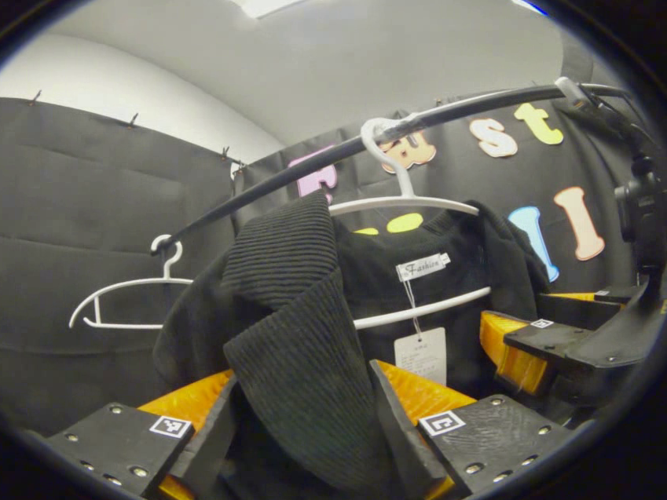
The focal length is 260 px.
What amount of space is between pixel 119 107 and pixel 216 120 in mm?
939

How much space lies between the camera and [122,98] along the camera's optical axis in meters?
0.882

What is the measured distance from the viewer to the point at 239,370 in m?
0.097

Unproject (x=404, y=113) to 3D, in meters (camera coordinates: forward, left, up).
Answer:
(0.967, -0.348, 0.702)

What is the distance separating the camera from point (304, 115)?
2276mm

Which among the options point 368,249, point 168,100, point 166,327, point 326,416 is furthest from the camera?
point 168,100

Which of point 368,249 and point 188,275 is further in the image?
point 188,275

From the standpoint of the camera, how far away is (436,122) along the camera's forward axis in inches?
7.91

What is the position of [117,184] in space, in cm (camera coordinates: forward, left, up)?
(69.2, 85.0, 29.7)

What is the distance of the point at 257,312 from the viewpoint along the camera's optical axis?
0.397ft

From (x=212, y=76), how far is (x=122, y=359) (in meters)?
2.413

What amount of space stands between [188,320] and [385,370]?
0.402 ft

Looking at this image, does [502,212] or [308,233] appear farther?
[502,212]

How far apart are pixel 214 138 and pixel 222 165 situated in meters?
0.623

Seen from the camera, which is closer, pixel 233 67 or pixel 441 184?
pixel 441 184

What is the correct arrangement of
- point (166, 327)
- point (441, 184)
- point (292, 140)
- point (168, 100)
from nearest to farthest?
point (166, 327), point (441, 184), point (168, 100), point (292, 140)

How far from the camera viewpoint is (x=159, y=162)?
0.907 meters

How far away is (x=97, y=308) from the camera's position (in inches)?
11.50

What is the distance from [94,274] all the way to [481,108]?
1.031 metres

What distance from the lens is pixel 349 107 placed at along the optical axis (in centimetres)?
217.3

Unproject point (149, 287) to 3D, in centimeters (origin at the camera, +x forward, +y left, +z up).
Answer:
(72.8, 66.1, -16.5)

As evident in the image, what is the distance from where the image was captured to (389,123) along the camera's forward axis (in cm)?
21.3

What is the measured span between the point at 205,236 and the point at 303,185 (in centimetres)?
53.0
